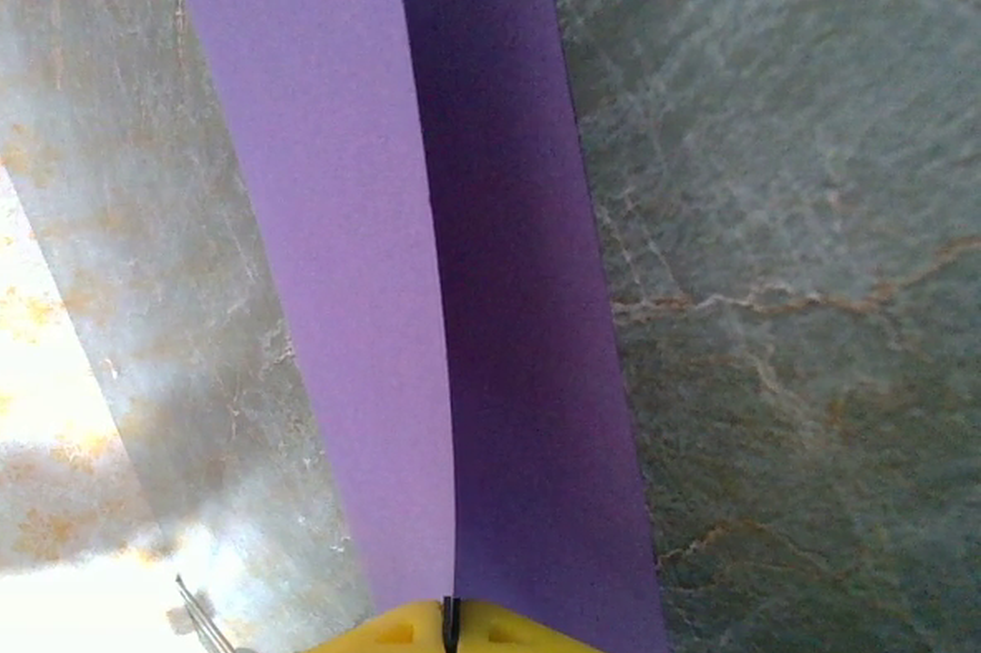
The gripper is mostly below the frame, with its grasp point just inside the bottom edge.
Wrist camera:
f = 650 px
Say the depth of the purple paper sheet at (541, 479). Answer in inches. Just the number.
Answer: 3.8
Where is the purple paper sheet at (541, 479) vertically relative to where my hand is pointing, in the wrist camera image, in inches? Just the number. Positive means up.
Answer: 0.7
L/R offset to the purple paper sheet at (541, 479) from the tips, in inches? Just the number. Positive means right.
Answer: 0.5
